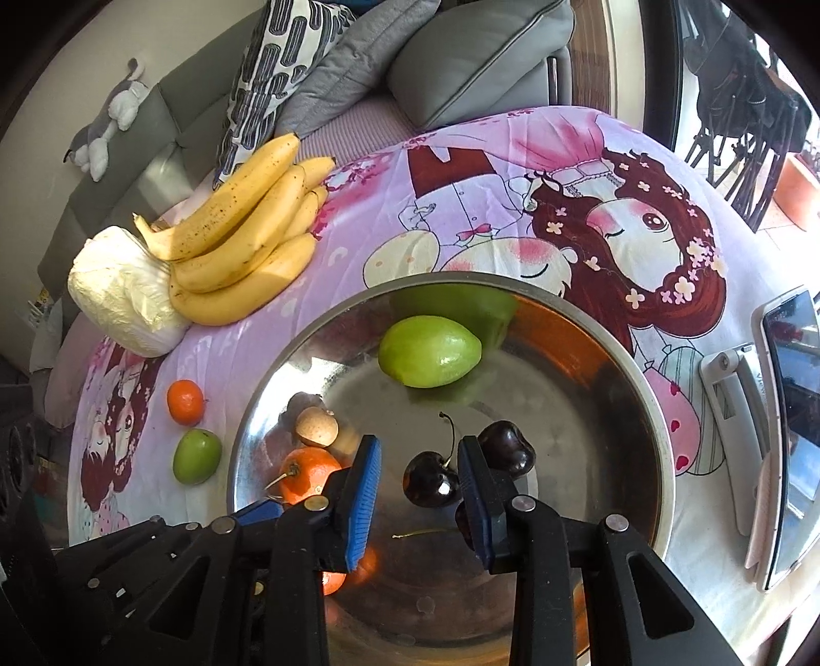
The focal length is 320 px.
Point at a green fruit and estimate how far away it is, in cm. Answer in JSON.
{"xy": [431, 351], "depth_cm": 15.7}
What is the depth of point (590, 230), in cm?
18.3
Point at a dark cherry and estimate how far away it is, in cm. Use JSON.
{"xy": [431, 482], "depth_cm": 13.9}
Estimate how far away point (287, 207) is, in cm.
23.5
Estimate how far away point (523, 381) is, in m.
0.163
